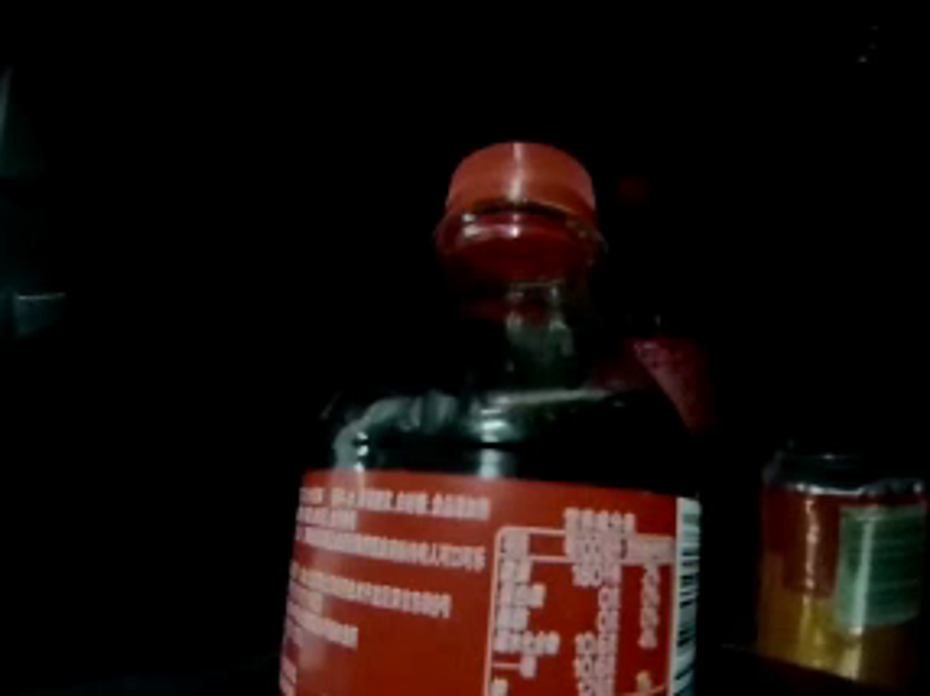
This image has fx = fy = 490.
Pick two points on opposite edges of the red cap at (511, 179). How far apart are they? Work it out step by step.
Physical size ≈ 2.9 cm
Edge pixels: (452, 175), (591, 185)
Size in pixels = √((591 - 452)² + (185 - 175)²) = 139 px
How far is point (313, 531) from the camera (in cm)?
7.7
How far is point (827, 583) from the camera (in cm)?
11.8
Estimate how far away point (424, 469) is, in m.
0.068
